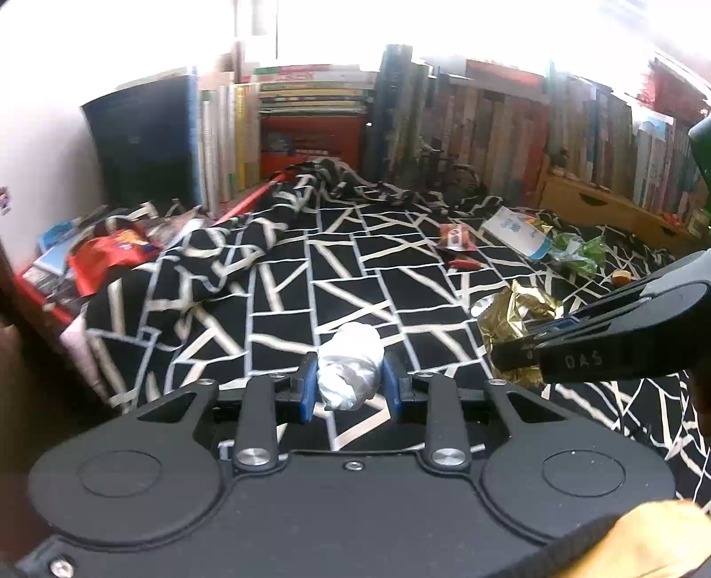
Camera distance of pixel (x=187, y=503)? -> About 0.044 m.
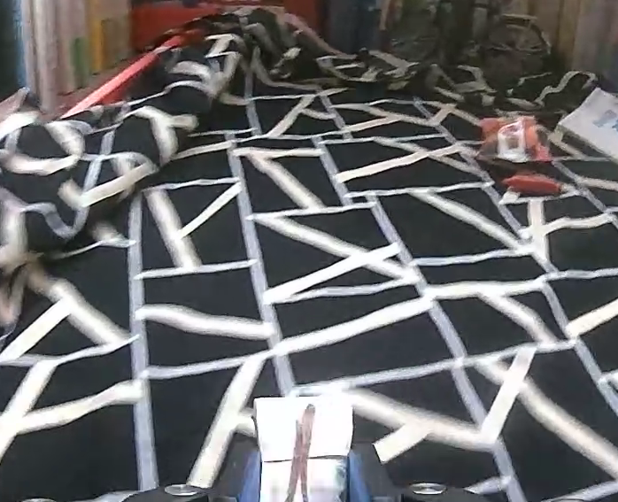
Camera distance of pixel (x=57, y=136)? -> About 0.386 m.
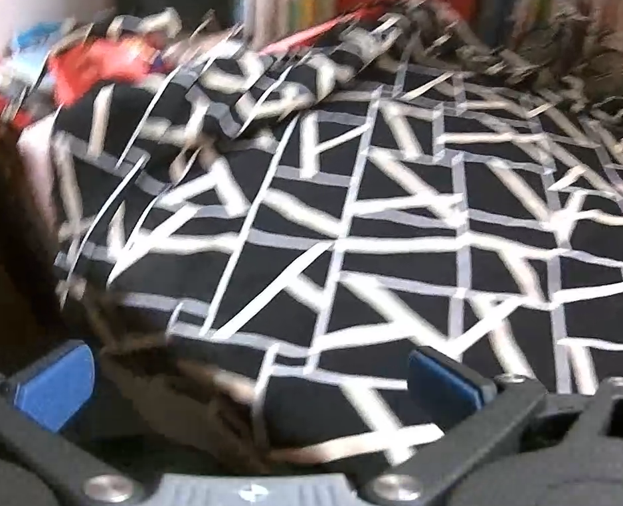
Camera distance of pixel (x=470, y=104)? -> About 0.499 m.
